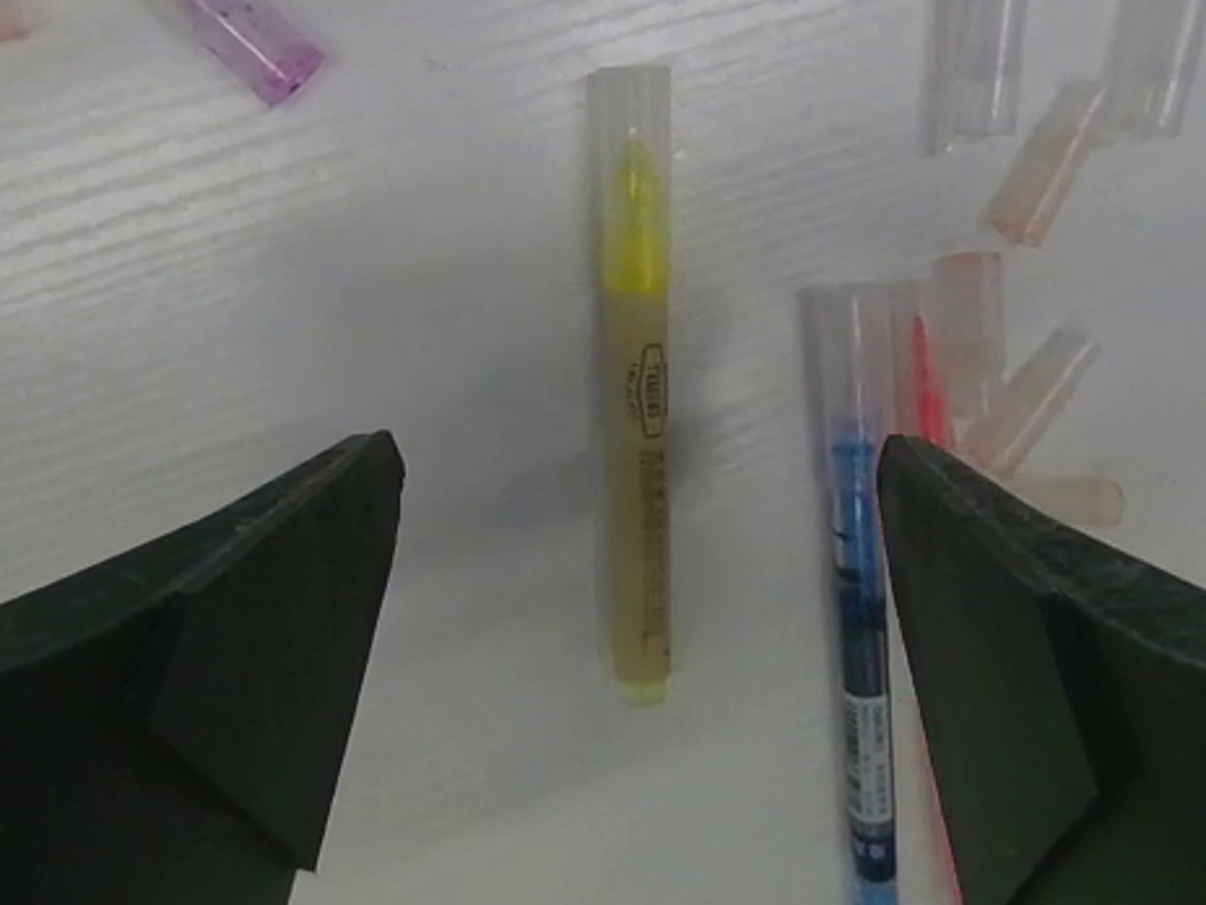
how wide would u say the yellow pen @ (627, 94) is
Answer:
It's about 1.2 centimetres across.
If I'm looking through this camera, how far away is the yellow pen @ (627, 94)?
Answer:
Depth: 17.8 centimetres.
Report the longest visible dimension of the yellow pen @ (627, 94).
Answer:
around 12.1 centimetres
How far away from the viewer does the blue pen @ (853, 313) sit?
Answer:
Roughly 19.5 centimetres.
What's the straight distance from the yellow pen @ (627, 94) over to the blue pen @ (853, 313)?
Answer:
That's roughly 5.9 centimetres.
